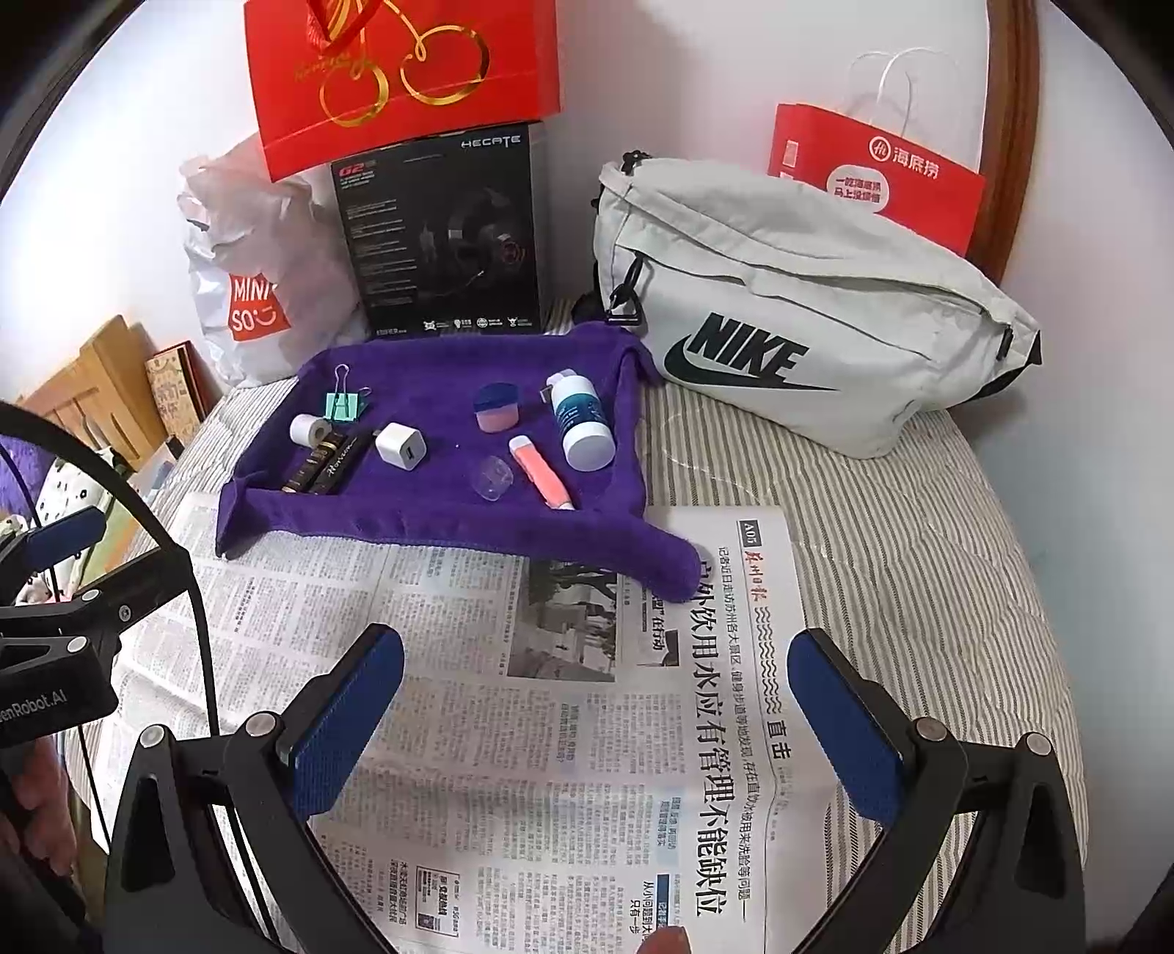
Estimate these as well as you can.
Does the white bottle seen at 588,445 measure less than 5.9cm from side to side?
Yes.

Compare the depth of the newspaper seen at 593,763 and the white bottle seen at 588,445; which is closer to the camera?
The newspaper.

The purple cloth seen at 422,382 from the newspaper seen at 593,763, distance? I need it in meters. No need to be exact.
0.36m.

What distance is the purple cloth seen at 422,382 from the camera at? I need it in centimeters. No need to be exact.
41cm.

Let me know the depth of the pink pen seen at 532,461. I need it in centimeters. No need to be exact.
32cm.

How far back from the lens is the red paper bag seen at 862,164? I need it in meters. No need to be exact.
0.28m.

